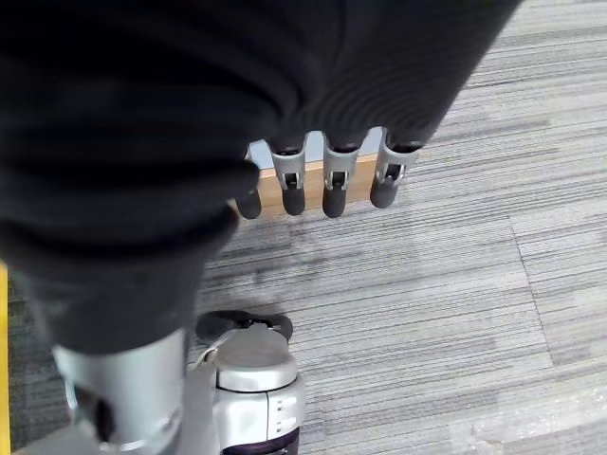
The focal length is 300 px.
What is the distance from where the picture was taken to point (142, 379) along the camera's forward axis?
0.097 metres

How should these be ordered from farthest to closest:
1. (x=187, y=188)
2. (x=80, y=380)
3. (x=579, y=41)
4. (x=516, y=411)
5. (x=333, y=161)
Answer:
(x=579, y=41) > (x=516, y=411) > (x=333, y=161) > (x=80, y=380) > (x=187, y=188)

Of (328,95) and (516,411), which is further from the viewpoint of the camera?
(516,411)

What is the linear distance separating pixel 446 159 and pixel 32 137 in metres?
0.849

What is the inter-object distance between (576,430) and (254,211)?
0.866 meters

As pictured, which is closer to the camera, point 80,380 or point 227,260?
point 80,380

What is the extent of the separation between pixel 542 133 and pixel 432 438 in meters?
0.780

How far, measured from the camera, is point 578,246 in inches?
27.36

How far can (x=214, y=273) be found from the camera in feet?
2.278

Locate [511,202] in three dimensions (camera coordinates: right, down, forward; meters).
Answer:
(0.538, -0.095, 0.726)

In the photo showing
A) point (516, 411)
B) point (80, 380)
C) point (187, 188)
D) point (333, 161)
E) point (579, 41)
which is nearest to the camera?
point (187, 188)

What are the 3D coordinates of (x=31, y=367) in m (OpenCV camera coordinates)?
(-0.504, 0.246, 0.586)

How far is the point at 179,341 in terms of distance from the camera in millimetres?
98

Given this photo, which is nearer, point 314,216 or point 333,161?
point 333,161

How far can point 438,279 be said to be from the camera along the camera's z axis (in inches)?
27.20

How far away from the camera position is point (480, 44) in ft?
0.225

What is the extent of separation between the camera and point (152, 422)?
112mm

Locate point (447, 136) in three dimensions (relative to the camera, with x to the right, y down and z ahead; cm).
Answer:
(40.3, -26.7, 76.5)

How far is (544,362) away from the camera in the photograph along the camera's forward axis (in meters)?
0.652

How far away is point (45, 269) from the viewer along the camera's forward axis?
0.198ft

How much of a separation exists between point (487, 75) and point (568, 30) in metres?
0.300

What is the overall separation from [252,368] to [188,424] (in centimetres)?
6.9

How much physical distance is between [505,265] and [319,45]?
812 mm
